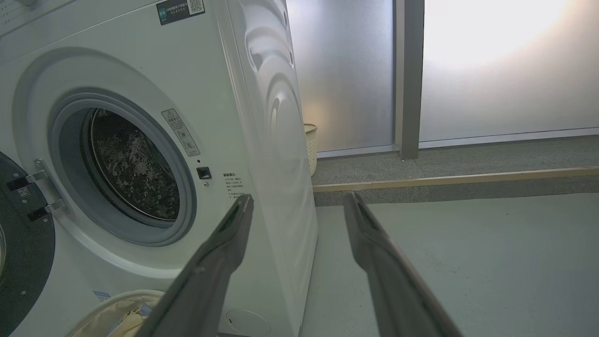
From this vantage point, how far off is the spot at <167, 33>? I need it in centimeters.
It's roughly 30.8 cm from the lens.
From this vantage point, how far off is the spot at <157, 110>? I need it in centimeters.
It's roughly 37.7 cm from the lens.
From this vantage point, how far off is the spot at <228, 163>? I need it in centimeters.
It's roughly 37.1 cm from the lens.
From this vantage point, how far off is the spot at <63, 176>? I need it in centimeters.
It's roughly 47.8 cm from the lens.
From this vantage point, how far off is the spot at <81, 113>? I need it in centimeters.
It's roughly 44.4 cm from the lens.
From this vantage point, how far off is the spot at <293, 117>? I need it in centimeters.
It's roughly 63.6 cm from the lens.
